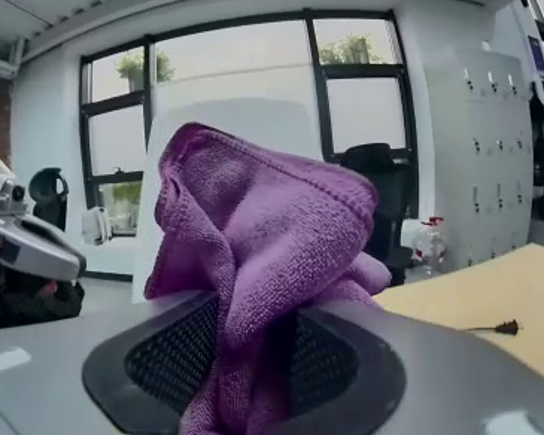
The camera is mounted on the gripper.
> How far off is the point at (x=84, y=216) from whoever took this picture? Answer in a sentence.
Its depth is about 1.84m.
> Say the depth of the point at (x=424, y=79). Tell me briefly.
Depth: 1.62m.
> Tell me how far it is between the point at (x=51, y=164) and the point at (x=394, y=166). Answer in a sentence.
They're about 3.11m apart.
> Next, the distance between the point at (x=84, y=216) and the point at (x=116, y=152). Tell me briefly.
Somewhere around 0.77m.
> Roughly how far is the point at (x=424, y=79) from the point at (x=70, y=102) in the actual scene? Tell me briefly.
Looks like 3.60m.
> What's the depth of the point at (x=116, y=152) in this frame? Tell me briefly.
Somewhere near 2.02m.
